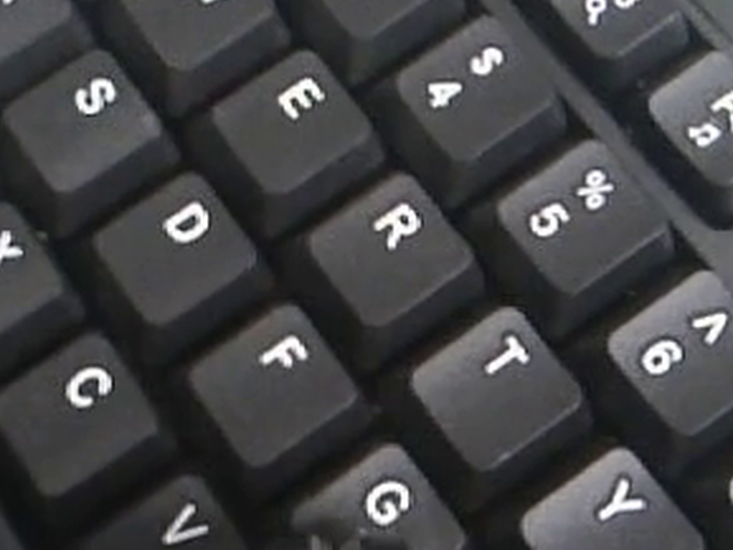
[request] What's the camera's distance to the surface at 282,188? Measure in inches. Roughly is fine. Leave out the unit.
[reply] 5
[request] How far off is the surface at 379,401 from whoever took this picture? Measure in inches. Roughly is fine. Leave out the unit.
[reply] 5
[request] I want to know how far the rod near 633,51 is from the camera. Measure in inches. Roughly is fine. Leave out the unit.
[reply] no rod in this image
